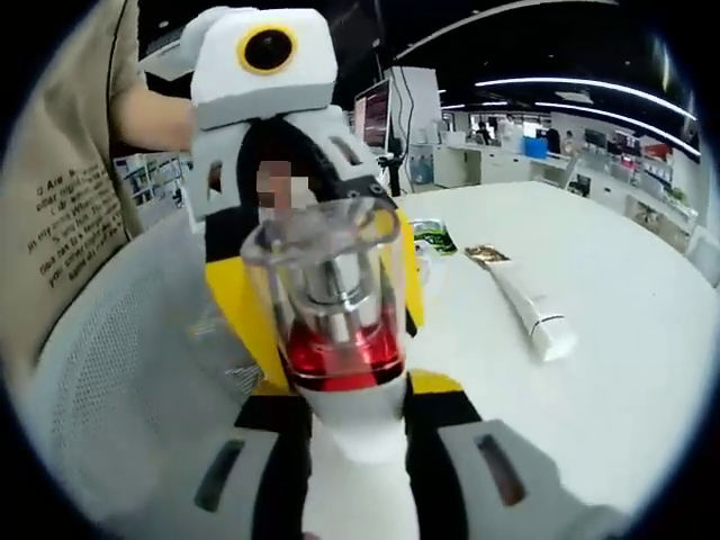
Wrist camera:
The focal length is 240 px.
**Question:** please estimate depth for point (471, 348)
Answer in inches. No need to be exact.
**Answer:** It's 8 in away.

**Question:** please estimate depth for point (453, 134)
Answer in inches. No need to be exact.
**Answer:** It's 122 in away.

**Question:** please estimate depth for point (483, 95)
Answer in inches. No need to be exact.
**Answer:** It's 153 in away.

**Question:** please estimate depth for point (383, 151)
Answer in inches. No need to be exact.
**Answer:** It's 25 in away.

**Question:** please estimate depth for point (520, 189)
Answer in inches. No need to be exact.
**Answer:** It's 28 in away.

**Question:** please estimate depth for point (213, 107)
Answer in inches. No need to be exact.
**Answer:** It's 3 in away.

